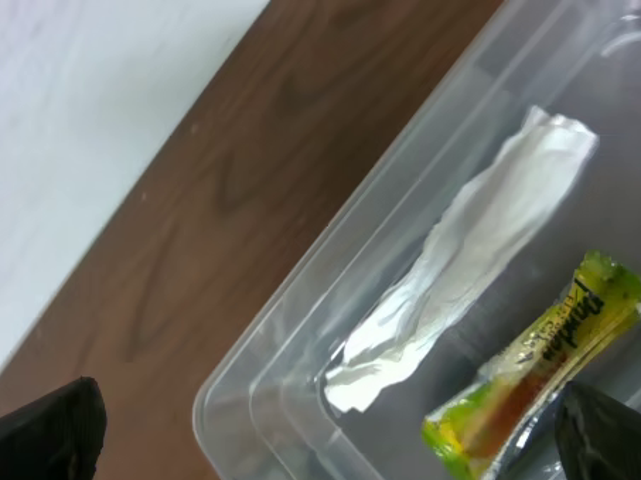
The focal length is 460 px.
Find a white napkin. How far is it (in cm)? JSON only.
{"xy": [505, 203], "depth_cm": 24.6}
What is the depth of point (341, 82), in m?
0.335
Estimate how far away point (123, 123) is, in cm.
36.2
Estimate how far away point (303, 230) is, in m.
0.327
